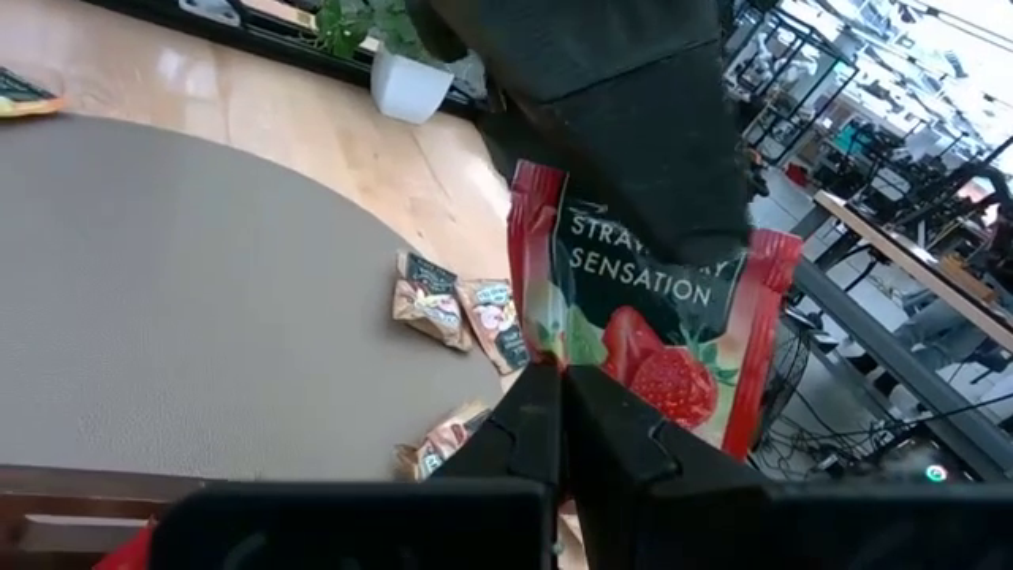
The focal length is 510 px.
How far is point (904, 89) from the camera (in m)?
4.112
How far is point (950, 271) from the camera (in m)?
2.063
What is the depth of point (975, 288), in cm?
204.5
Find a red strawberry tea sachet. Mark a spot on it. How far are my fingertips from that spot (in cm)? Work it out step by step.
Where the fingertips would meet: at (559, 374), depth ≈ 10.9 cm
Red strawberry tea sachet: at (670, 323), depth ≈ 11.0 cm
Forward = object depth - fingertip depth = 11.0 - 10.9 = 0.1 cm
Right of the fingertips ≈ 2.4 cm
Down from the fingertips ≈ -1.1 cm
Distance = √(forward² + right² + down²) = √(0.1² + 2.4² + (-1.1)²) = 2.6 cm
